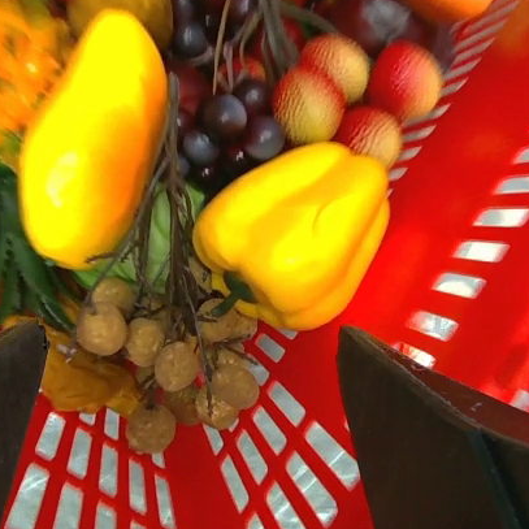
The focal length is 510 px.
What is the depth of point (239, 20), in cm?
28.7
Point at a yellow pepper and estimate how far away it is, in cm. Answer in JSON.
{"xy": [287, 238], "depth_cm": 21.4}
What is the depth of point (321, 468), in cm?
19.5
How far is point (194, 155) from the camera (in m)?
0.258
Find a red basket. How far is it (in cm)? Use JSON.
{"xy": [511, 180], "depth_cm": 20.2}
